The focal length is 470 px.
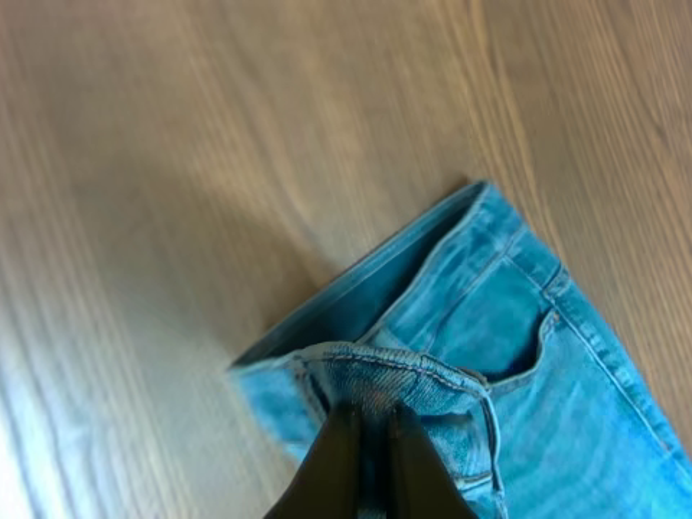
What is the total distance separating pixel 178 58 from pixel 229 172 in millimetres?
72

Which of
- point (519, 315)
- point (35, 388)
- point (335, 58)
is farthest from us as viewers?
point (519, 315)

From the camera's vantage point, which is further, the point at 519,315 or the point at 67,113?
the point at 519,315

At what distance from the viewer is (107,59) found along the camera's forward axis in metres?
0.271

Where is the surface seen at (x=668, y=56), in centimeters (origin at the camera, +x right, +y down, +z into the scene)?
(25.3, -15.9, 34.8)

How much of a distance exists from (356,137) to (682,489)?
36.5 cm

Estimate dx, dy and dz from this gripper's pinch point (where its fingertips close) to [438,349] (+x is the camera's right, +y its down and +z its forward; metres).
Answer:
(0.057, 0.026, 0.213)

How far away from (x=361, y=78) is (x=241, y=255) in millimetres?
135

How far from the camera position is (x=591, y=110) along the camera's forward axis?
0.333 meters

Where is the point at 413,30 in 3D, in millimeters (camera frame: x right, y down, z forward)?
(45, -151, 307)

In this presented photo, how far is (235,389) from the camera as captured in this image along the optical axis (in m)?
0.282

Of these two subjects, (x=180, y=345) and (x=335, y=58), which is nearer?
(x=180, y=345)

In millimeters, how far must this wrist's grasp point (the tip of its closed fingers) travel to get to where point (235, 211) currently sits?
211

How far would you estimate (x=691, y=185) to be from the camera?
351mm

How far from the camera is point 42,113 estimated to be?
265 millimetres

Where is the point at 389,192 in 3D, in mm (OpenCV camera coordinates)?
(29, -43, 302)

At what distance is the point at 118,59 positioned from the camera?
0.272 m

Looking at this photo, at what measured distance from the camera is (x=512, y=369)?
0.318 meters

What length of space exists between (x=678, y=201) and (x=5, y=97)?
1.487 feet

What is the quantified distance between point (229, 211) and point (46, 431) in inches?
6.11

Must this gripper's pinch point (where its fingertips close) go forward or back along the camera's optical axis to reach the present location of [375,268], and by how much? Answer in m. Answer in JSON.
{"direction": "forward", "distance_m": 0.204}

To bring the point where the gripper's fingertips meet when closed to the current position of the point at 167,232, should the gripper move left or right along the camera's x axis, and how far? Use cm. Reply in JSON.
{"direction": "left", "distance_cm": 10.7}

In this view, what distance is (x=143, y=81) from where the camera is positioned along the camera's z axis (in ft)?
0.901

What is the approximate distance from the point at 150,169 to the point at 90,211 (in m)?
0.040

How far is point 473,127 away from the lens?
0.314 m

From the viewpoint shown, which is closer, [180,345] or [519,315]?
[180,345]

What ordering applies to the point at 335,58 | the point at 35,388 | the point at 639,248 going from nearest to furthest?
the point at 35,388, the point at 335,58, the point at 639,248
